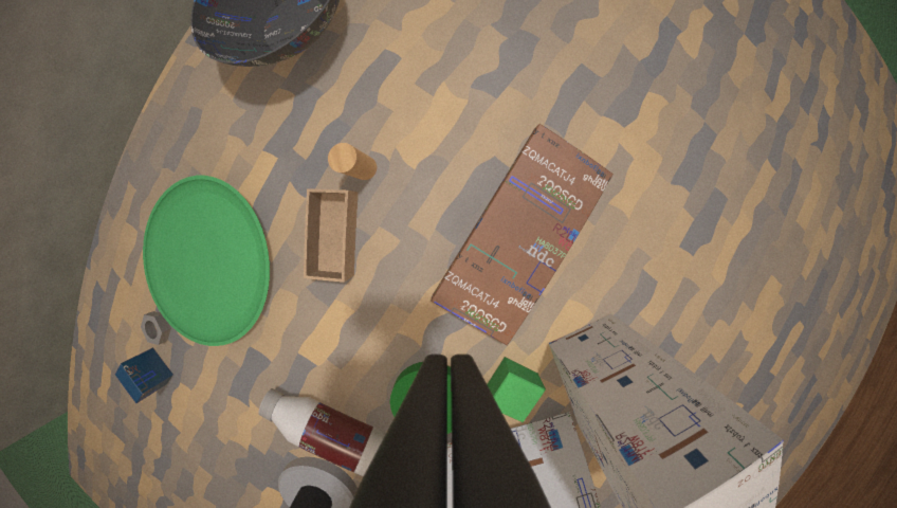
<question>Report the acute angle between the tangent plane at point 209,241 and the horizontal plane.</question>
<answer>0°</answer>
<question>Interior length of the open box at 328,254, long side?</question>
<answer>6.7 cm</answer>
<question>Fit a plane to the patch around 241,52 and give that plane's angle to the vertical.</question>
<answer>30°</answer>
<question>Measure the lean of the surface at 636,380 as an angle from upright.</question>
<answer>0°</answer>
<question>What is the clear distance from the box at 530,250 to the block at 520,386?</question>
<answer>1.8 cm</answer>
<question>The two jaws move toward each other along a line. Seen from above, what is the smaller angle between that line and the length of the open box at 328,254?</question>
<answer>86°</answer>
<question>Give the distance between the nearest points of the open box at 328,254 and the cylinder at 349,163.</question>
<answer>1.1 cm</answer>
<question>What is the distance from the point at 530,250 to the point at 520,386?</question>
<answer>11.1 cm</answer>
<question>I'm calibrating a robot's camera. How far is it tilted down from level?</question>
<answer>83°</answer>
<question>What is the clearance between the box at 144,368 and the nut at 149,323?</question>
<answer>1.6 cm</answer>
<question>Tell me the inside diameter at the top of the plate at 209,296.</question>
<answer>16.1 cm</answer>
